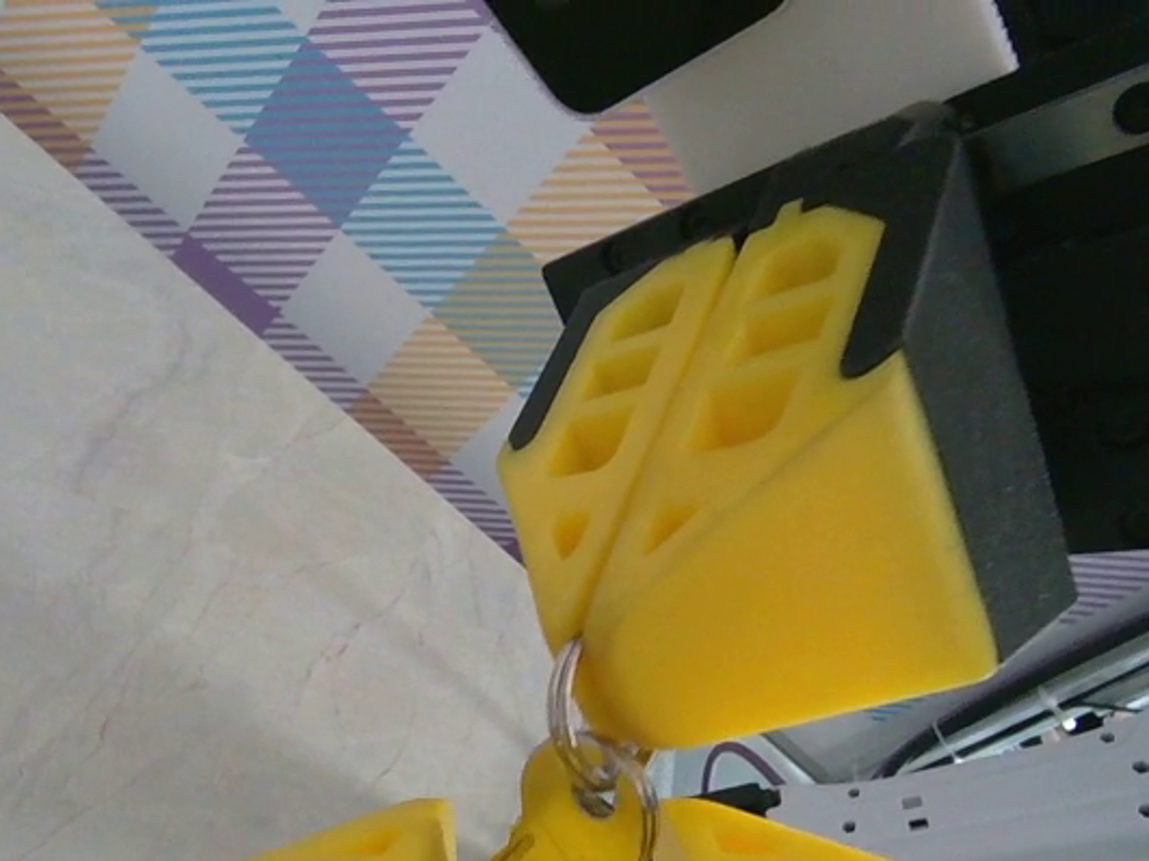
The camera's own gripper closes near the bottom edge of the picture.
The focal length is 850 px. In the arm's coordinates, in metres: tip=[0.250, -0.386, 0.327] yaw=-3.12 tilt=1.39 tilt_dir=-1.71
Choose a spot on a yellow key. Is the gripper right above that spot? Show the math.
Yellow key: pixel (596, 844)
Where the gripper would land: (555, 843)
Error right in the picture ≈ -0.002 m
Error up in the picture ≈ -0.004 m
Picture right, in the arm's axes = (cos(yaw), sin(yaw)) = (cos(-3.12), sin(-3.12)) = (-1.000, -0.022)
Picture up, in the arm's axes = (-sin(yaw), cos(yaw)) = (0.022, -1.000)
Move = error right · picture right + error up · picture up = -0.002 · (-1.000, -0.022) + (-0.004) · (0.022, -1.000) = (0.002, 0.004) m
Goal = tip + move = (0.250, -0.386) + (0.002, 0.004) = (0.252, -0.382) m
Length of the move = √(0.002² + 0.004²) = 0.004 m
Lined up (within 0.02 m)? 0.004 < 0.02, so yes
